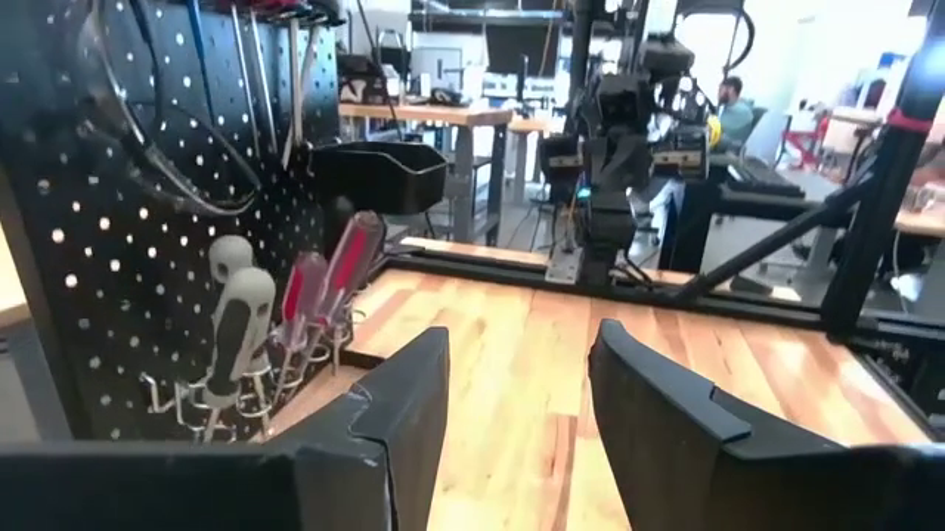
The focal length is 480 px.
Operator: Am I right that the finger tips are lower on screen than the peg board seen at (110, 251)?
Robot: yes
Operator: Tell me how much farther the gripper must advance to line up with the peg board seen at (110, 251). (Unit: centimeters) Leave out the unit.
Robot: 15.5
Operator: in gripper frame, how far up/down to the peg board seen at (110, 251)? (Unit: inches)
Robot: 1.0 down
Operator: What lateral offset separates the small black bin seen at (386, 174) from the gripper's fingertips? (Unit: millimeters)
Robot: 93 left
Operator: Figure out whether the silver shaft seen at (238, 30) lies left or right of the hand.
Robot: left
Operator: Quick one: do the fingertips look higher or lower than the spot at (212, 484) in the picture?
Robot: higher
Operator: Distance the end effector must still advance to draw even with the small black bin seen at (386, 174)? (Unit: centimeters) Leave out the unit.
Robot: 34.1
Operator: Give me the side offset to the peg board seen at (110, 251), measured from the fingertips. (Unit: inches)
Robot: 8.5 left
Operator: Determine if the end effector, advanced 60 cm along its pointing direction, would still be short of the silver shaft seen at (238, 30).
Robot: no
